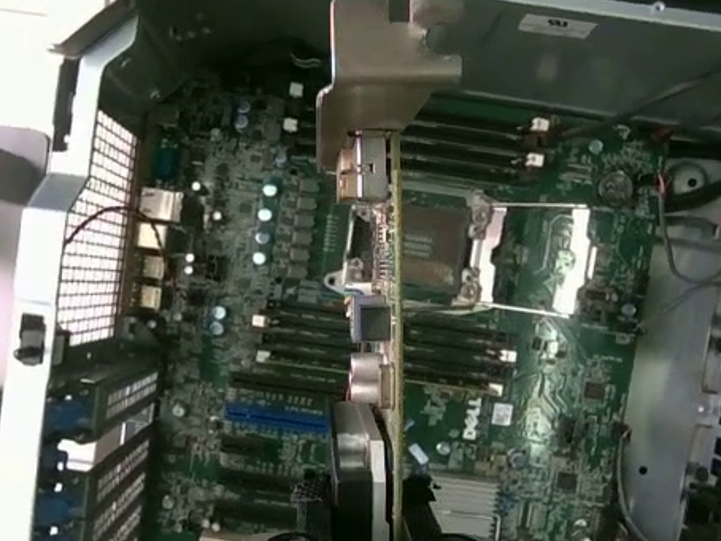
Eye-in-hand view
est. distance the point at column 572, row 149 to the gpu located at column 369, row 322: 28.1 cm.
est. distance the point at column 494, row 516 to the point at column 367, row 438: 27.9 cm.
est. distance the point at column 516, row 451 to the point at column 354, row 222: 17.2 cm.
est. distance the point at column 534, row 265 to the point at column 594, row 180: 6.3 cm.
